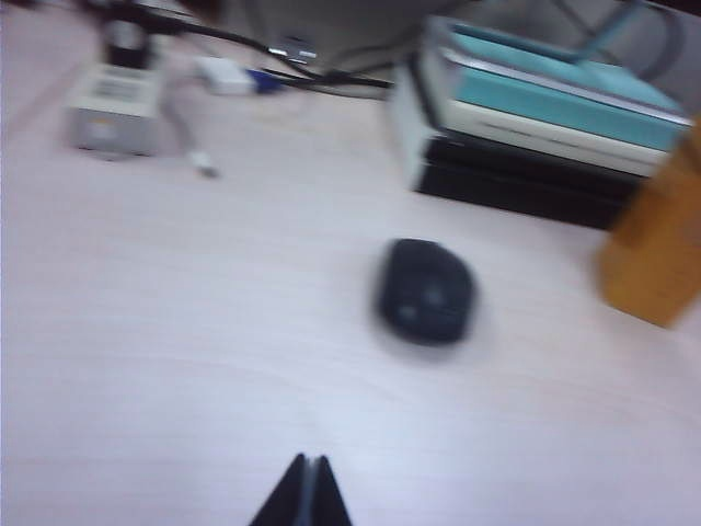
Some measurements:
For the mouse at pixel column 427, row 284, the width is 5.8 centimetres.
